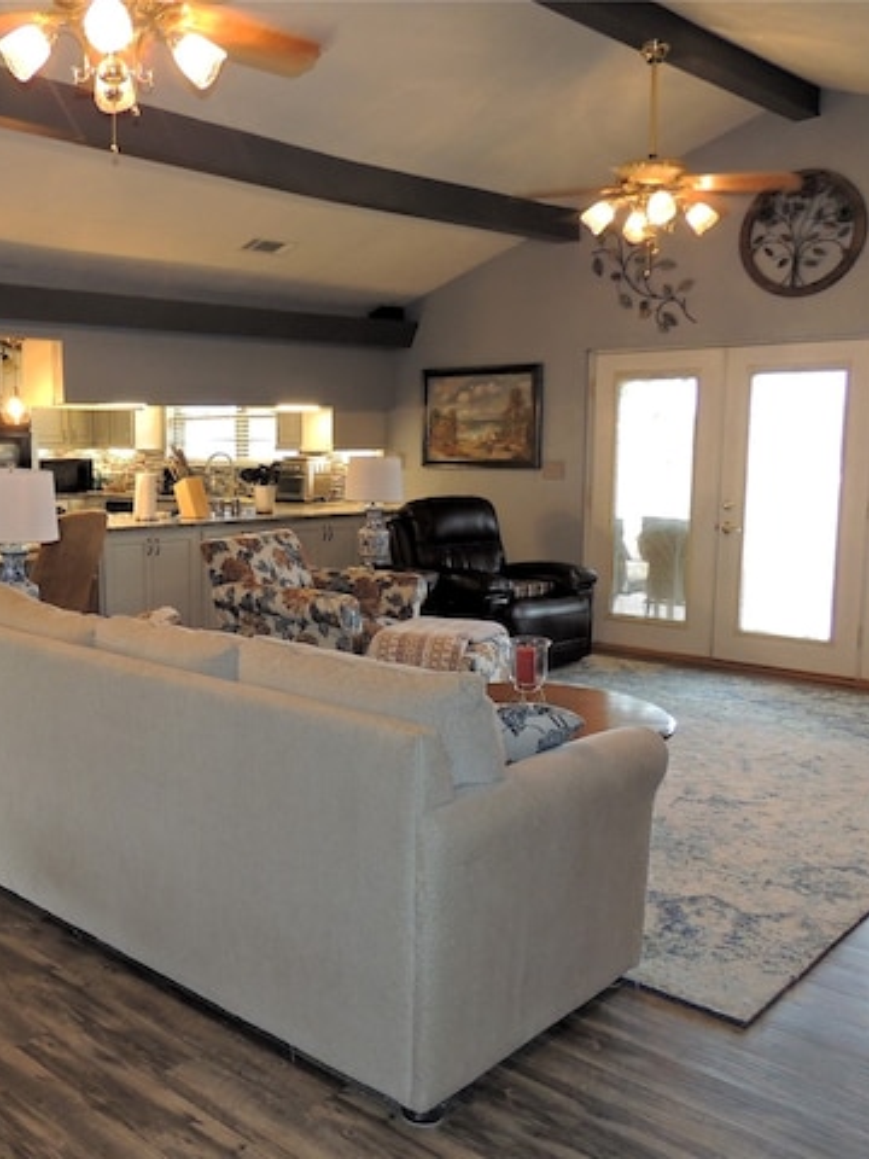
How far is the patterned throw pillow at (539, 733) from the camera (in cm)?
264.1
